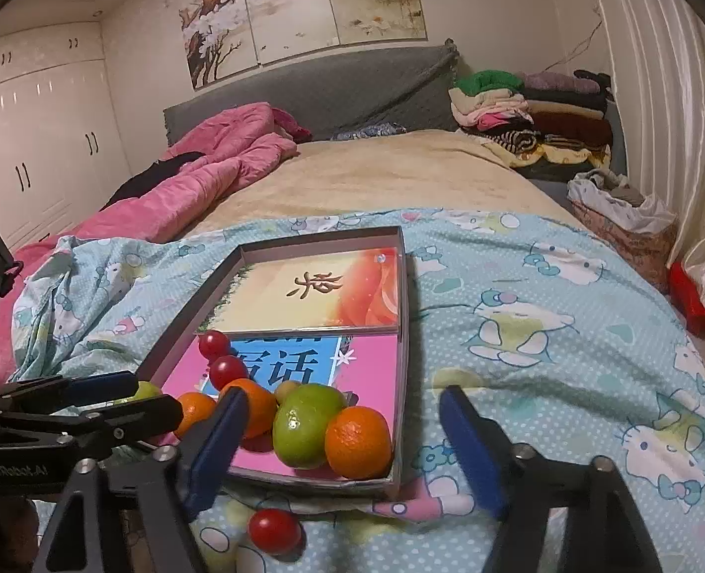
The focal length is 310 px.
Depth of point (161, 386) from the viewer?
About 24 centimetres.
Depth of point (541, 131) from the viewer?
About 118 centimetres.
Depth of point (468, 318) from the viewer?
About 23 centimetres.
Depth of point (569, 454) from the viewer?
About 13 centimetres.
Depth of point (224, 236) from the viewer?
About 50 centimetres.
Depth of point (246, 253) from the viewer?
About 41 centimetres.
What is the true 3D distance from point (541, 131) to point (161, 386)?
About 172 centimetres.
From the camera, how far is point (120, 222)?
About 54 centimetres.
